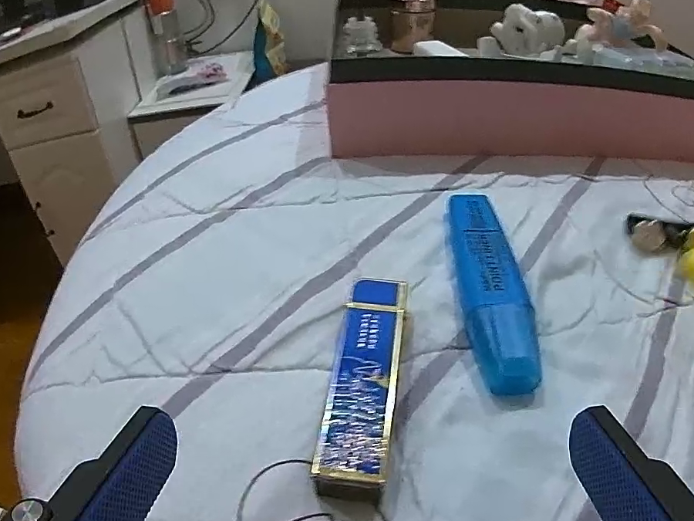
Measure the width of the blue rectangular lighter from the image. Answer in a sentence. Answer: The estimated width of the blue rectangular lighter is 2.0 cm.
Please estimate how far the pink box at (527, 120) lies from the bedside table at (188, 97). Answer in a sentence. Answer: A string stretched from the pink box to the bedside table would measure 101.3 cm.
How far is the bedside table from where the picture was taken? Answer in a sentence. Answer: The bedside table has a depth from the camera of 104.5 cm.
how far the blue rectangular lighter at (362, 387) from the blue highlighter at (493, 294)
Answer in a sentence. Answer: The straight-line distance between the blue rectangular lighter and the blue highlighter is 5.9 cm.
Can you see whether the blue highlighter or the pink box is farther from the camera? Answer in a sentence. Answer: As for the blue highlighter and the pink box, the farther away is the pink box.
